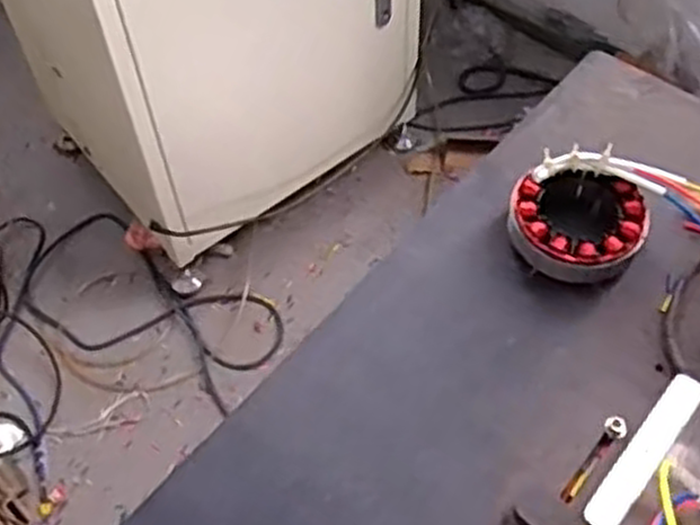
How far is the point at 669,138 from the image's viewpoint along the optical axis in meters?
0.665

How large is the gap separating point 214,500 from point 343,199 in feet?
3.697

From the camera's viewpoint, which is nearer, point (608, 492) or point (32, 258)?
point (608, 492)

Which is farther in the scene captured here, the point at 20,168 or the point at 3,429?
the point at 20,168

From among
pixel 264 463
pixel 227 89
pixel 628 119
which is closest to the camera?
pixel 264 463

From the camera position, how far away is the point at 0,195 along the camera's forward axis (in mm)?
1585

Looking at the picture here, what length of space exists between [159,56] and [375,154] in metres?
0.595

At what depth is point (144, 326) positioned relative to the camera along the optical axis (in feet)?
4.836

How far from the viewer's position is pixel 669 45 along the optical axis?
1.288 meters

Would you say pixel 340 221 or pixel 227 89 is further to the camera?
pixel 340 221

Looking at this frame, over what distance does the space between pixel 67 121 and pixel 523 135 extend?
3.602ft

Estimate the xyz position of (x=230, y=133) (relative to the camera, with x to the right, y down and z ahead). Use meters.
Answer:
(-0.188, -0.203, 1.292)

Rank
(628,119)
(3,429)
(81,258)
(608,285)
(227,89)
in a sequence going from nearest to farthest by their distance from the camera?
(608,285), (628,119), (227,89), (3,429), (81,258)

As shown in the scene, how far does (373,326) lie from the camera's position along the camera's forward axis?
556mm

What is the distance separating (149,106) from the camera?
3.759 feet

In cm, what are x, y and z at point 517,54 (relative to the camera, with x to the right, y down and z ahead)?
(36.9, -46.0, 182.5)

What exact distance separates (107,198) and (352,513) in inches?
49.84

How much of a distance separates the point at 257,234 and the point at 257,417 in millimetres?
1002

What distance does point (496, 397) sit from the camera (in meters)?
0.535

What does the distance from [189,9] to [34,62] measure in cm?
47.1

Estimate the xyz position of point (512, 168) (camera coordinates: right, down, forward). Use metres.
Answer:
(0.119, -0.071, 0.621)

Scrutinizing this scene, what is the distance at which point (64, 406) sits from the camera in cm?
141.4

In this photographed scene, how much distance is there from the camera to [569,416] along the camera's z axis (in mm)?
528
